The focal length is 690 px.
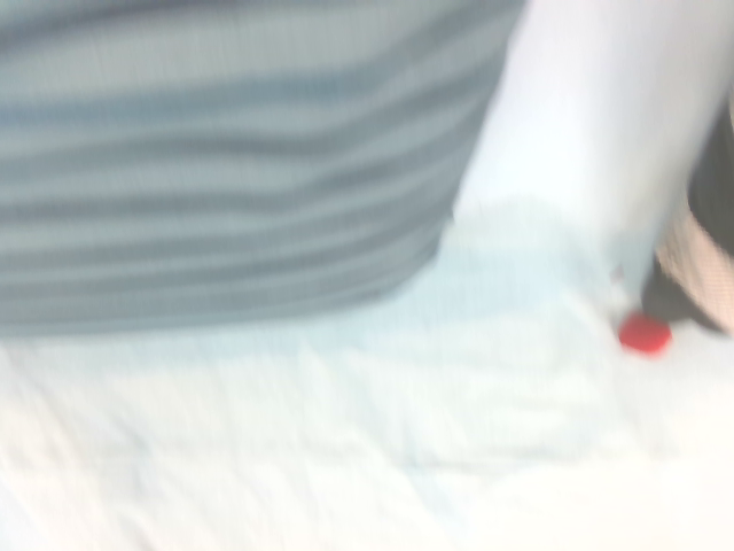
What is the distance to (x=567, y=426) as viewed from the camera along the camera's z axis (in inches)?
20.03

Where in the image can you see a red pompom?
[646, 334]

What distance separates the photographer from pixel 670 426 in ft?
1.66

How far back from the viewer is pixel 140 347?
0.52 m

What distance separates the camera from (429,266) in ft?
1.66

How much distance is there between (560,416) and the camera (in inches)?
20.04

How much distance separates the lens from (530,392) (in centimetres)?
51.0

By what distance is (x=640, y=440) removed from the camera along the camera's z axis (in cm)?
50.6

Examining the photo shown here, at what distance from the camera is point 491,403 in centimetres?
51.1
